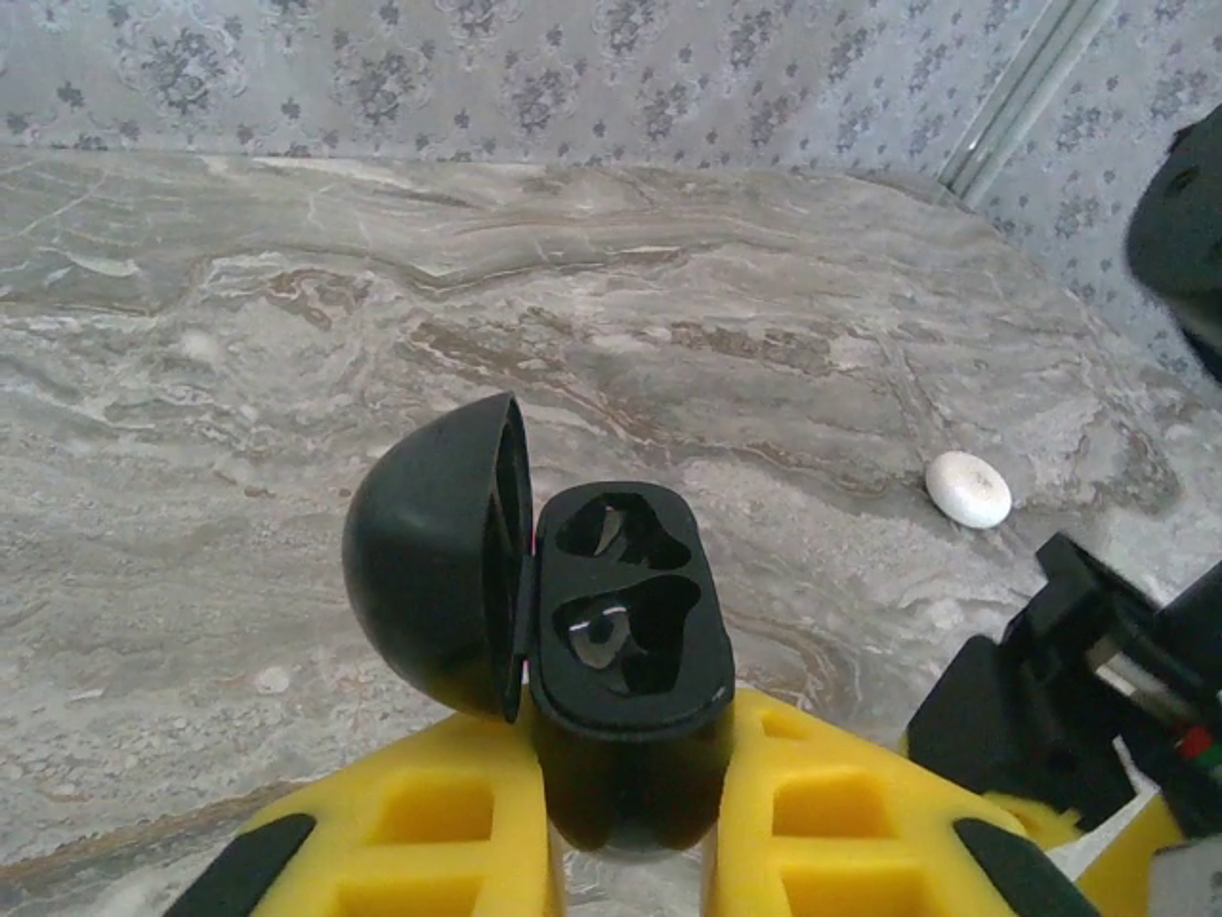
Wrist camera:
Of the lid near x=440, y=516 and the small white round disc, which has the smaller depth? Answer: lid
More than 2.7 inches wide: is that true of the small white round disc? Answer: No.
